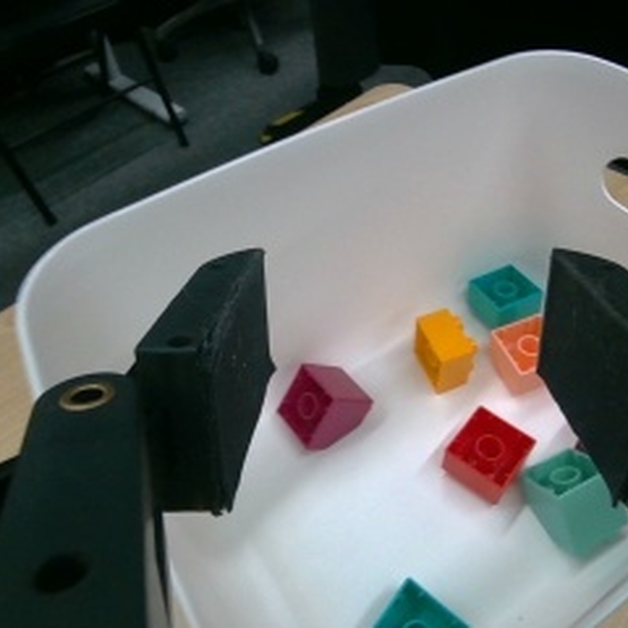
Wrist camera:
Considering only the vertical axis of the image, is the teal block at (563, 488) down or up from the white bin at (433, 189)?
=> Down.
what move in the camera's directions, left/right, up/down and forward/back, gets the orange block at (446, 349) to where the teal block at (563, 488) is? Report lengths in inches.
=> Right by 1.9 inches; down by 2.3 inches; back by 1.6 inches.
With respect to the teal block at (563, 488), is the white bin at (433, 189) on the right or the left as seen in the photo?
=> Left.
